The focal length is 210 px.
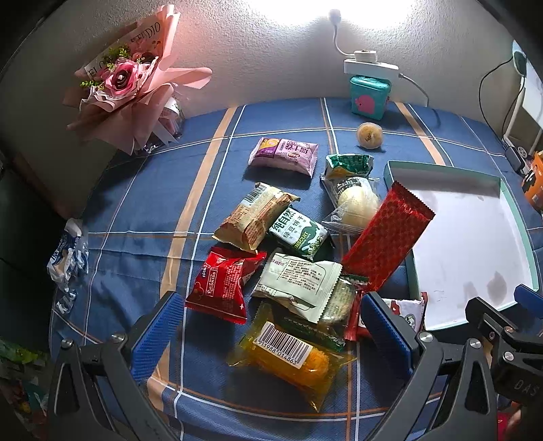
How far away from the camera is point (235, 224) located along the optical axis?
0.799 ft

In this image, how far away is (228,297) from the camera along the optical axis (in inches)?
7.78

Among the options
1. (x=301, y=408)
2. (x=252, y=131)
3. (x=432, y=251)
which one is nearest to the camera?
(x=301, y=408)

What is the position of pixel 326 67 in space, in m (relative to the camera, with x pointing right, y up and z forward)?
(0.131, 0.380, 0.357)

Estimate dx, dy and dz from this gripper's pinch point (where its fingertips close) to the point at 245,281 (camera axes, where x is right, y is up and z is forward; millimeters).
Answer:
(-27, -20, 98)

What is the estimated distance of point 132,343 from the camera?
61 mm

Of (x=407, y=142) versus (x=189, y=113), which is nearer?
(x=407, y=142)

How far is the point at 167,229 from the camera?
1.001ft

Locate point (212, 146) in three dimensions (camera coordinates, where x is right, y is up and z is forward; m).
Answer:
(-0.117, 0.176, 0.393)

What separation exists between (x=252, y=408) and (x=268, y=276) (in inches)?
6.00

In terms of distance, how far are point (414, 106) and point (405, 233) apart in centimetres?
44.6

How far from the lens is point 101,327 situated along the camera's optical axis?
0.236m

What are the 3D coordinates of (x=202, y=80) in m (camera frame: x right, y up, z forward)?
(-0.135, 0.306, 0.325)

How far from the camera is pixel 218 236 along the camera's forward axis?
261mm

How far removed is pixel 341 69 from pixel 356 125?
0.165 meters

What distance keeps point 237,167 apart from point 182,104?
1.087 feet

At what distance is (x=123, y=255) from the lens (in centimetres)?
30.0

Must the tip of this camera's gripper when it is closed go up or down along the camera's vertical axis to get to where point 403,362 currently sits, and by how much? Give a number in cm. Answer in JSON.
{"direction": "down", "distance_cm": 1.7}

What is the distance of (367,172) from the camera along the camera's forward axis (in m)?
0.239

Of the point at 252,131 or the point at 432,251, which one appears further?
the point at 252,131

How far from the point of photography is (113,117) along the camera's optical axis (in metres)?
0.270

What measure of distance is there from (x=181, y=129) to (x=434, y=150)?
0.593 meters

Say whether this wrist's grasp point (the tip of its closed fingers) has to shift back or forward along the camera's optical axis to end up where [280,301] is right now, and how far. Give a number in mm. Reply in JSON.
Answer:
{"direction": "forward", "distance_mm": 69}

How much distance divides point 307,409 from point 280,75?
0.602 metres

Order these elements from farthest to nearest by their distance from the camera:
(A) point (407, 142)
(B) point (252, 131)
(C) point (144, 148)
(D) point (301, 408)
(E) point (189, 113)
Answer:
(E) point (189, 113), (C) point (144, 148), (B) point (252, 131), (A) point (407, 142), (D) point (301, 408)

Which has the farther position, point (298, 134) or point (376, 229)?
point (298, 134)

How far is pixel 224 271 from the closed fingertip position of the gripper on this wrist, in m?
0.090
